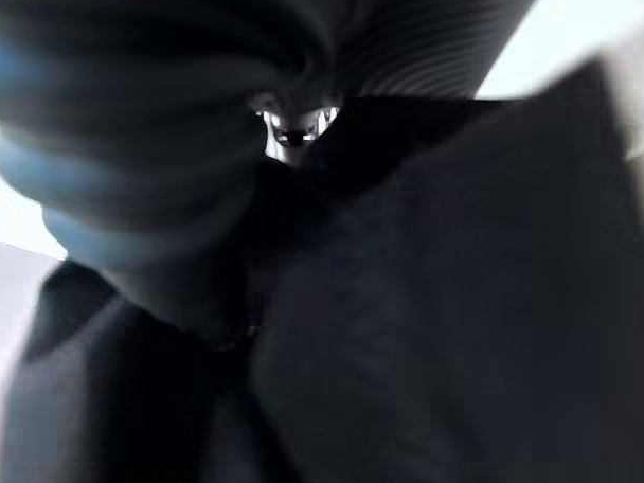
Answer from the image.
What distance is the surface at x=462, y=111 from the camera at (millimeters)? 77
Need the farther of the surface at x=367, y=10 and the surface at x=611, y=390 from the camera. surface at x=367, y=10
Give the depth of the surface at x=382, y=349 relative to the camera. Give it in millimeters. 60
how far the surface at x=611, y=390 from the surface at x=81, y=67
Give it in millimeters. 89
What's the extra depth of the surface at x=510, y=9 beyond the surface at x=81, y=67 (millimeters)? 40
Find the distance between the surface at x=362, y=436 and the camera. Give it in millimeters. 54
